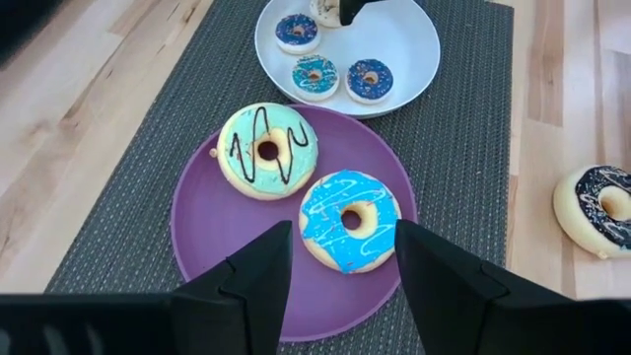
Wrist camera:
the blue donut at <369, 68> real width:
46 mm
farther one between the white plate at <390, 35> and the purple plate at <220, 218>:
the white plate
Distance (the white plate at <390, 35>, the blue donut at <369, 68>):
78 mm
